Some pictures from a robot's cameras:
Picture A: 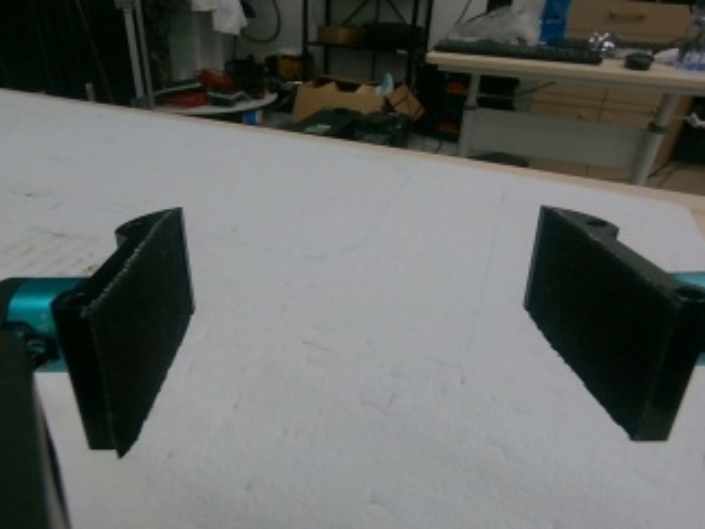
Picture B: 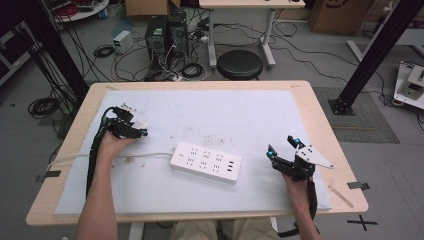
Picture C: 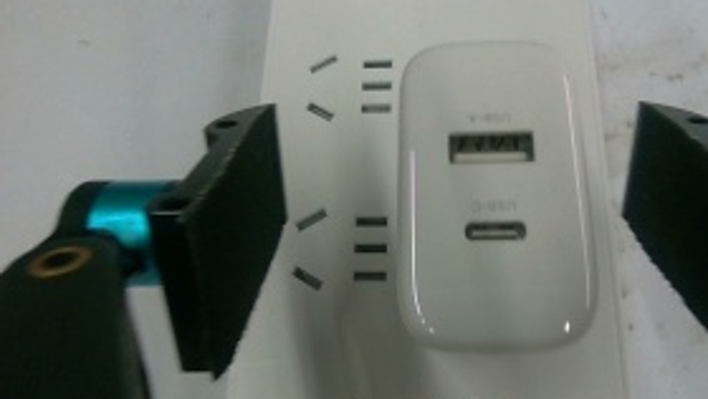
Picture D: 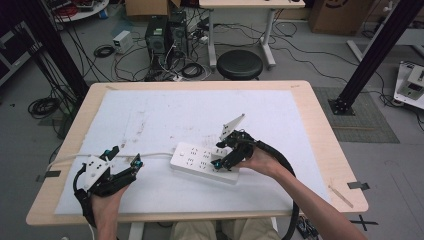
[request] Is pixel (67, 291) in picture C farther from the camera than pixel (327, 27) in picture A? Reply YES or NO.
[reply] NO
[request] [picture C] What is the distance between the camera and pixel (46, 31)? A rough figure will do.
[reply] 8 inches
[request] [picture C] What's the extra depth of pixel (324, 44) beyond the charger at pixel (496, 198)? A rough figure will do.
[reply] 1 inch
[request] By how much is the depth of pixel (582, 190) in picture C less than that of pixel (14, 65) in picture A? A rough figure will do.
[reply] 39 inches
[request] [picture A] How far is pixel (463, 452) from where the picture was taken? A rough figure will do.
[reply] 6 inches
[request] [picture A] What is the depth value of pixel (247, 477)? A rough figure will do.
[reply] 6 inches
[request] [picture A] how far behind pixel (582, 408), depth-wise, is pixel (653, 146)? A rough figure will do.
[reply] 55 inches
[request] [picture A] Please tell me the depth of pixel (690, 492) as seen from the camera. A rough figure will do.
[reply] 6 inches
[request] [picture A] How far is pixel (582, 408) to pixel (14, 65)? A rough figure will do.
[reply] 54 inches
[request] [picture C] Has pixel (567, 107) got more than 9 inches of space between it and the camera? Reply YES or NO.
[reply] NO
